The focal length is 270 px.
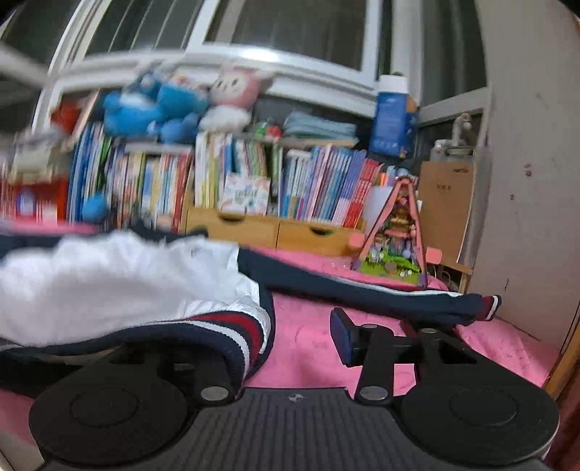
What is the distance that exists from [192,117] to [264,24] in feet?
1.67

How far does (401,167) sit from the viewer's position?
2.379ft

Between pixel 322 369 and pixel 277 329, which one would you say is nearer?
pixel 322 369

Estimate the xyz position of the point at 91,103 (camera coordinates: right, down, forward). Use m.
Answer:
(-0.549, -0.405, 0.496)

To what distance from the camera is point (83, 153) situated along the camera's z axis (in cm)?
52.4

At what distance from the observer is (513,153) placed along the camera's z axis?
0.43 m

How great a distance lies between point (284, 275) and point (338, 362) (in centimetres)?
16.8

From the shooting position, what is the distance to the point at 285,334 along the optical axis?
27.9cm

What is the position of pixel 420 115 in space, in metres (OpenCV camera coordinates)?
(0.424, -0.466, 0.764)

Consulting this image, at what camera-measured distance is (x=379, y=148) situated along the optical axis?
702 mm

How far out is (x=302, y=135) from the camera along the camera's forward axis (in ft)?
2.34

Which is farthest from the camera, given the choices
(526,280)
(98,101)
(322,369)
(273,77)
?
(273,77)

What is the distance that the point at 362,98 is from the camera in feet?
2.63

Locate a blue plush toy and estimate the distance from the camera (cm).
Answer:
(152, 107), 58.4 cm

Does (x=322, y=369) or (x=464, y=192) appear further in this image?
(x=464, y=192)

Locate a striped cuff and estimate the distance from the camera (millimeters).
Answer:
[488, 306], 385 millimeters

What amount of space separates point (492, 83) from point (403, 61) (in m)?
0.44

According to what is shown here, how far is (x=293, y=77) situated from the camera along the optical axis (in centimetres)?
74.6

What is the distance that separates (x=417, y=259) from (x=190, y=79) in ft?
2.46

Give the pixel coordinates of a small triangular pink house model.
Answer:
(393,236)
